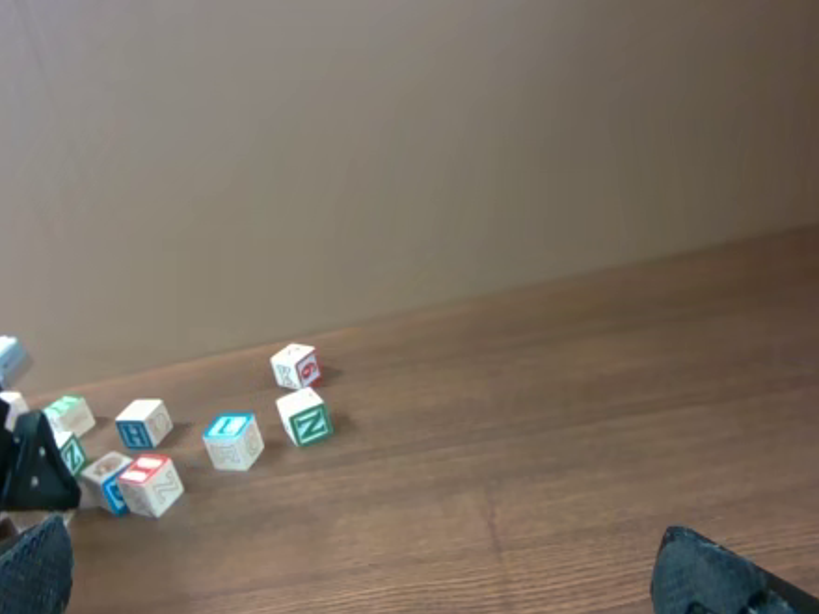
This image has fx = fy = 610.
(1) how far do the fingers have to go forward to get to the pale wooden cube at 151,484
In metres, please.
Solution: About 0.258m.
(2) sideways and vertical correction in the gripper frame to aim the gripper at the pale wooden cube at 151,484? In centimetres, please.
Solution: 14.6cm to the left, 19.4cm down.
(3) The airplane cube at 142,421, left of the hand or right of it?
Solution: Left.
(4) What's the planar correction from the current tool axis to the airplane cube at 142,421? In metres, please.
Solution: 0.181m to the left, 0.196m down.
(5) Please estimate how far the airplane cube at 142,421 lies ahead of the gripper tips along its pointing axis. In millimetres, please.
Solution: About 341mm.
